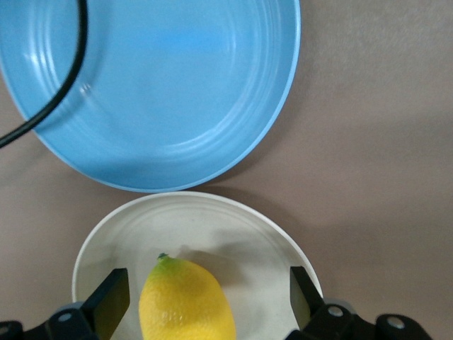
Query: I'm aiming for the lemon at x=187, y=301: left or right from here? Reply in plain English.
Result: Left, judging by the image.
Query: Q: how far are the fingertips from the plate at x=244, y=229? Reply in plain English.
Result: Estimated at 44 mm.
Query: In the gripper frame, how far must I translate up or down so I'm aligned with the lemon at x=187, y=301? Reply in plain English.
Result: Shift 22 mm down to line up.
